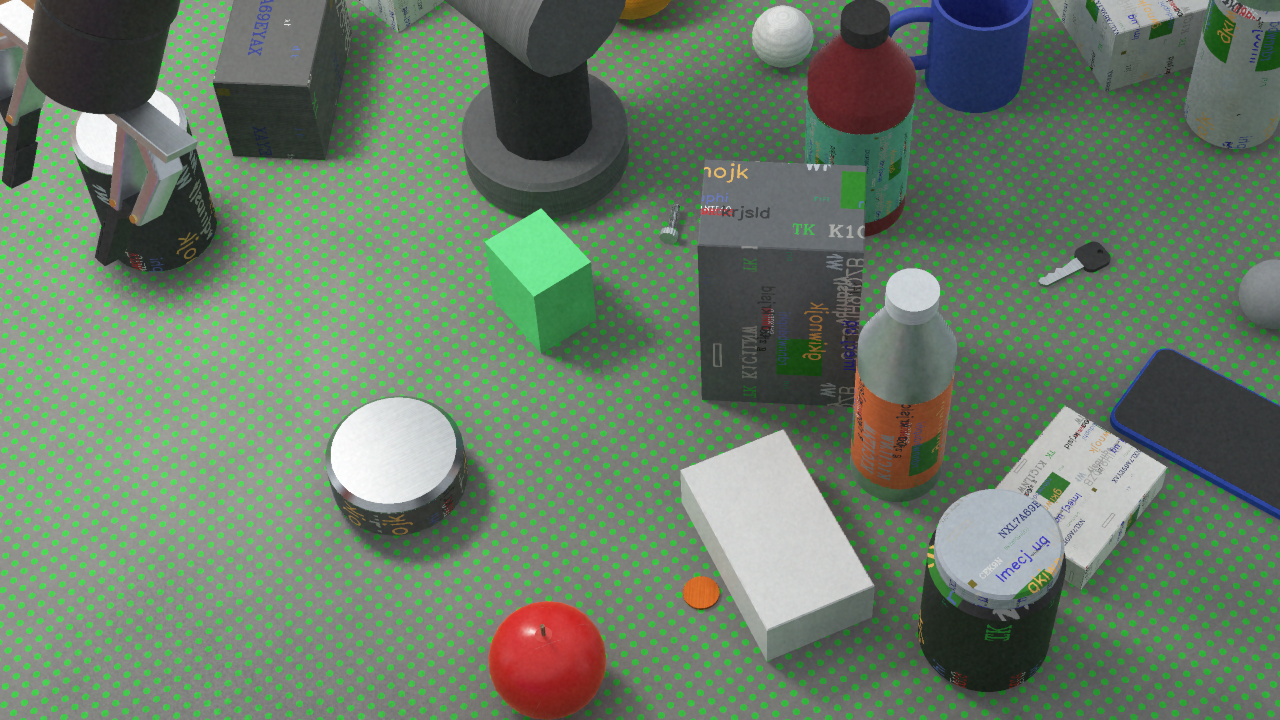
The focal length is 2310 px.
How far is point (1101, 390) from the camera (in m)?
1.462
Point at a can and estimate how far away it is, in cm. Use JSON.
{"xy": [396, 465], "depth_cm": 140.8}
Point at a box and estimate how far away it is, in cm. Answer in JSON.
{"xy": [780, 281], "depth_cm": 135.8}
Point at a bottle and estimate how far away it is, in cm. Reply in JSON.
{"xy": [903, 391], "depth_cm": 132.1}
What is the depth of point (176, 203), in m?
1.494
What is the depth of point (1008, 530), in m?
1.277
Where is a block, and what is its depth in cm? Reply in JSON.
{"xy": [541, 280], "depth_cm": 145.0}
